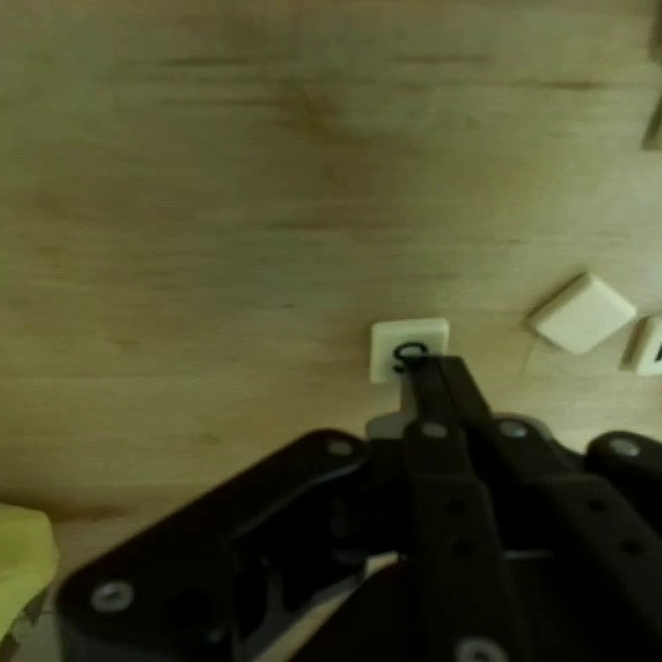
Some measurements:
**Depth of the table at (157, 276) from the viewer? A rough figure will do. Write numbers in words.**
fifteen centimetres

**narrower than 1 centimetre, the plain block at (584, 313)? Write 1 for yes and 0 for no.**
0

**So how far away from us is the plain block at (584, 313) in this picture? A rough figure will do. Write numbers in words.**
sixteen centimetres

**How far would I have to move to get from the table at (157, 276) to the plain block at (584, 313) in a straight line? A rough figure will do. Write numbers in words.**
ten centimetres

